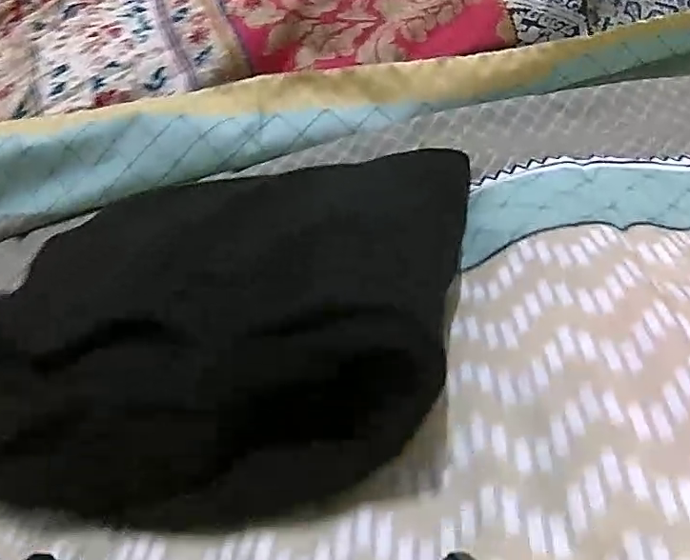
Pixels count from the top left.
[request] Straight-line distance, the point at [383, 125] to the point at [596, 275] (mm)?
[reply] Roughly 242 mm.
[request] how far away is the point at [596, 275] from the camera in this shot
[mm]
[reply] Roughly 279 mm.
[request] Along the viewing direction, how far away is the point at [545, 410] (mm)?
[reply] Roughly 231 mm.
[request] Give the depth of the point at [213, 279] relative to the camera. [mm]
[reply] Roughly 248 mm.
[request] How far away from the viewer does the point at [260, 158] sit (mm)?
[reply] Roughly 494 mm.
